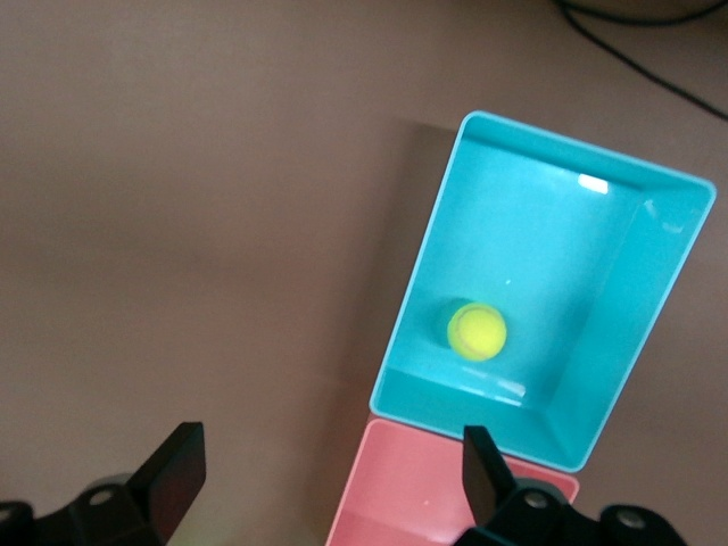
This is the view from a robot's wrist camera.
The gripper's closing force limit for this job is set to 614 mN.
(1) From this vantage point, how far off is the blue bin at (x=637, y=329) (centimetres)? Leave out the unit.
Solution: 44.0
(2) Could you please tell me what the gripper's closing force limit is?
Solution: 614 mN
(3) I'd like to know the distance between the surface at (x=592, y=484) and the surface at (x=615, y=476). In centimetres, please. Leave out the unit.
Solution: 3.2
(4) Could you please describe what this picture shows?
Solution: Two black gripper fingers are seen above a brownish surface with a blue bin holding a yellow-green ball, a pink bin beside it, and a black cable in the top corner.
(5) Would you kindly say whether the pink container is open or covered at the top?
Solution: The part of the pink container in view is open at the top.
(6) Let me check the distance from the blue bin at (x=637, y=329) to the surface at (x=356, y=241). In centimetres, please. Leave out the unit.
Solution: 31.4
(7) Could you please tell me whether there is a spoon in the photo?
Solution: No, there isn't.
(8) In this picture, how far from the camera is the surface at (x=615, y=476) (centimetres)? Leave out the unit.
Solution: 57.8
